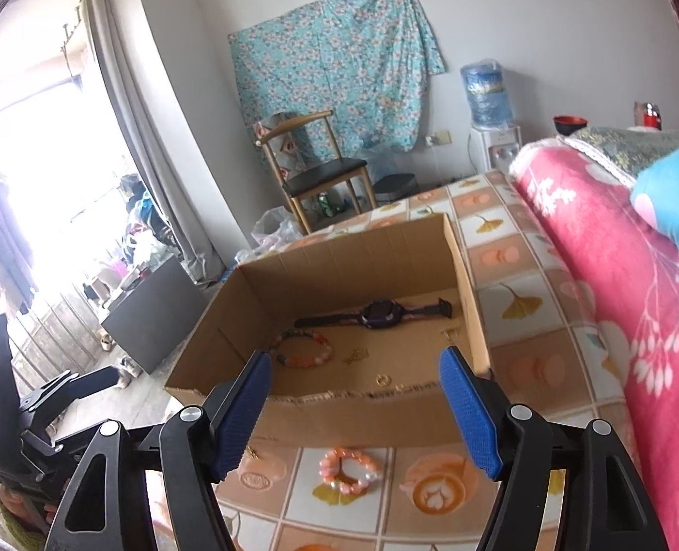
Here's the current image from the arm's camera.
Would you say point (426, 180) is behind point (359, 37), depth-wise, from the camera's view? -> Yes
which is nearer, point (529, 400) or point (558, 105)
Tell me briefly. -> Closer: point (529, 400)
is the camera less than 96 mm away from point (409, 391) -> No
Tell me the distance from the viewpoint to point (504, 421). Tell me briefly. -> Depth: 66 mm.
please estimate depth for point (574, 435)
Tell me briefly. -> About 58 mm.
